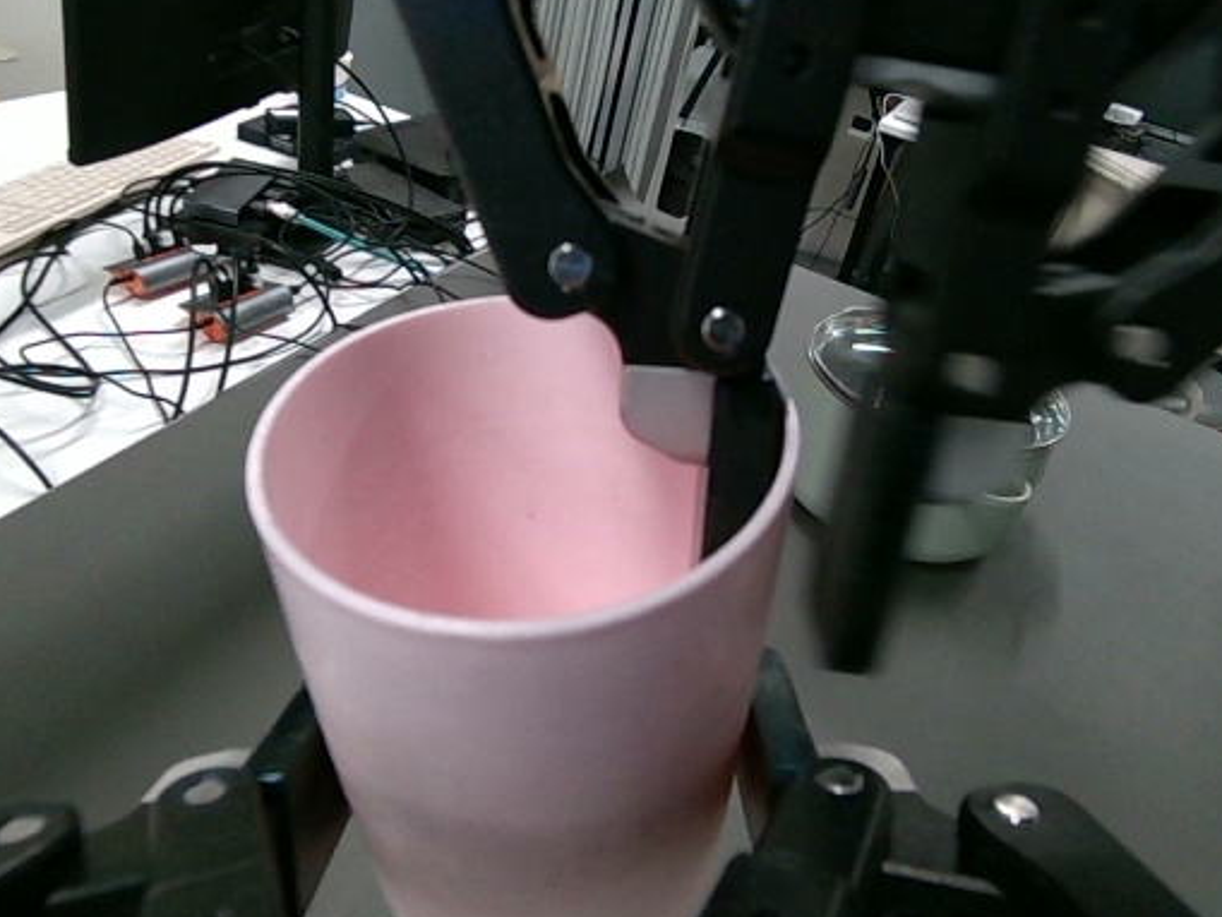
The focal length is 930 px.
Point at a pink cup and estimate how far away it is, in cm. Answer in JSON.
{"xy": [531, 666], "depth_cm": 8.9}
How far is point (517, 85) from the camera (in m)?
0.10
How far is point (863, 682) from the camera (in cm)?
70.8
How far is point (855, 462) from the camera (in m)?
0.12
